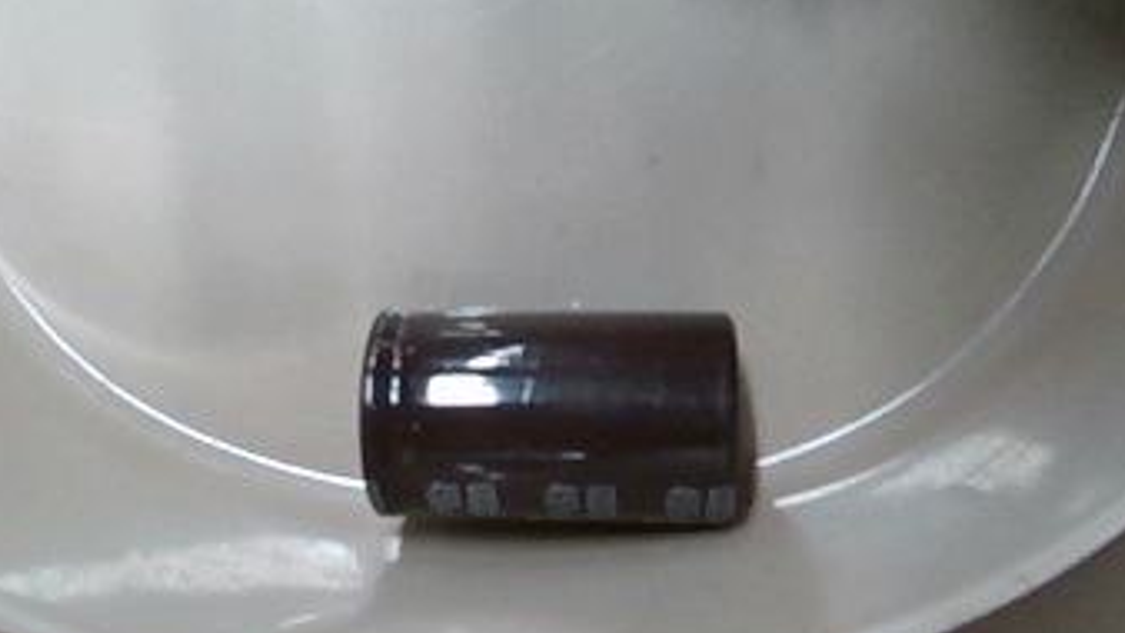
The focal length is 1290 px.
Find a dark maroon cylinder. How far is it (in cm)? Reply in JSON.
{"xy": [554, 421], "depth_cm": 18.1}
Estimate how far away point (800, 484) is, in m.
0.187
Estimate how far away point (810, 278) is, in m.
0.190
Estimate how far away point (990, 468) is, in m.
0.167
